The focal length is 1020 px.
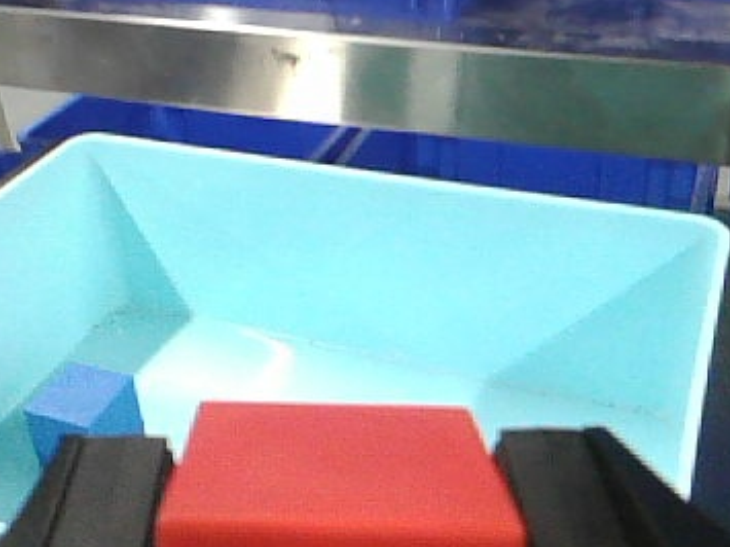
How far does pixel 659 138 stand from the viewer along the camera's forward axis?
22.83 inches

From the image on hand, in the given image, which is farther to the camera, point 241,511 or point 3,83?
point 3,83

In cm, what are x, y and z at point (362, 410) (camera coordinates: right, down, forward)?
(0.0, 1.6, 12.0)

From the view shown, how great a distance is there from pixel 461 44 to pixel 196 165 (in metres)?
0.192

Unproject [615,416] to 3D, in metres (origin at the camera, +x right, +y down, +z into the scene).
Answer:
(0.114, 0.065, 0.475)

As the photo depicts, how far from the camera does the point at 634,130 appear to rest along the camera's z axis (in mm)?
582

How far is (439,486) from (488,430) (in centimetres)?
37.0

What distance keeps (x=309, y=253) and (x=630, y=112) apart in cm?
21.0

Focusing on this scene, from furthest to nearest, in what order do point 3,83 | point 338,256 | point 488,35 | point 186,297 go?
1. point 3,83
2. point 488,35
3. point 186,297
4. point 338,256

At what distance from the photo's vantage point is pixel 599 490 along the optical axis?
10.3 cm

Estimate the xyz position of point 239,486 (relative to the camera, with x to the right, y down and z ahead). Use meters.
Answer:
(-0.012, 0.020, 0.099)

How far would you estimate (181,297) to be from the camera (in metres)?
0.542

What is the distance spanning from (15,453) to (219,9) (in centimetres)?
33.6

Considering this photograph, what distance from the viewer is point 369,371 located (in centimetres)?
50.3

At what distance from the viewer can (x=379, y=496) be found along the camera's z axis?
0.098 m

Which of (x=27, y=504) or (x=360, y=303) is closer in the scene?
(x=27, y=504)

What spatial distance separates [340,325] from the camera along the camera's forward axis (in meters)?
0.513

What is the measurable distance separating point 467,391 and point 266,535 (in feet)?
1.322

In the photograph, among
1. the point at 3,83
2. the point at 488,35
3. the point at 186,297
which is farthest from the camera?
the point at 3,83

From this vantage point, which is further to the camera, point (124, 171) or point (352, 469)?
point (124, 171)

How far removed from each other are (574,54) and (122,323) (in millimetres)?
291

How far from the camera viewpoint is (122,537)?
0.093 meters

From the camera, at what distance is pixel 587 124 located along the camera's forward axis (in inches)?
23.20
